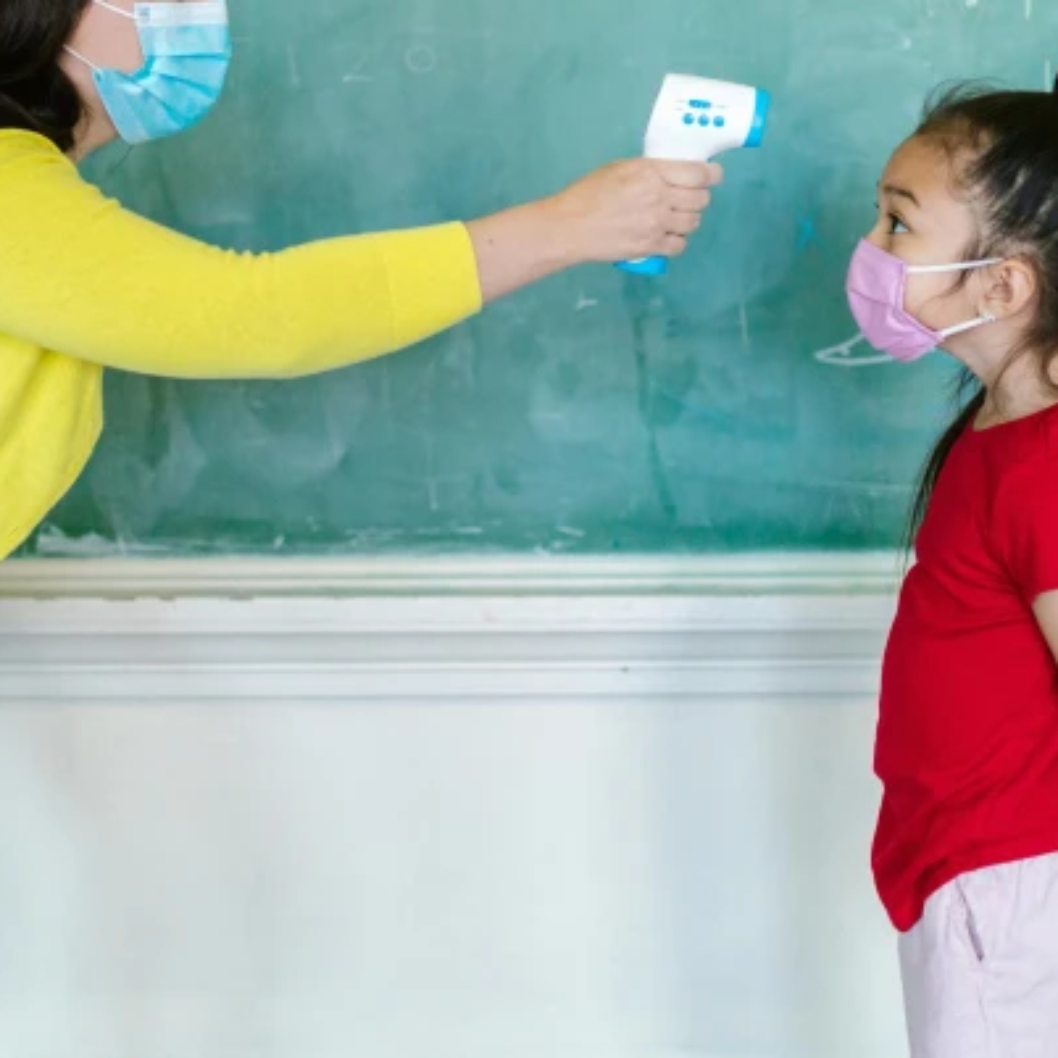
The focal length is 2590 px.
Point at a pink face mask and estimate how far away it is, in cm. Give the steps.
Pixel: (890, 303)
Endpoints: (848, 275), (961, 332)
Apparent span = sqrt((961 - 848)**2 + (332 - 275)**2) = 127 px
Actual span ~ 9.1 cm
Depth = focal length * actual span / apparent span = 2590 * 9.1 / 127 = 185.6 cm
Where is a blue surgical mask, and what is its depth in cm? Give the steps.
Pixel: (167, 69)
Endpoints: (117, 127), (222, 1)
Apparent span = sqrt((222 - 117)**2 + (127 - 1)**2) = 164 px
Actual span ~ 12.0 cm
Depth = focal length * actual span / apparent span = 2590 * 12.0 / 164 = 189.5 cm
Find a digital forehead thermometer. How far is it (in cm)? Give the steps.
Pixel: (698, 130)
Endpoints: (619, 269), (727, 82)
Apparent span = sqrt((727 - 619)**2 + (269 - 82)**2) = 216 px
Actual span ~ 15.2 cm
Depth = focal length * actual span / apparent span = 2590 * 15.2 / 216 = 182.3 cm
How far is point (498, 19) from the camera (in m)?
2.214
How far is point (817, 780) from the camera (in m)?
2.314
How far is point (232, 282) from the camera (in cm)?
168.5
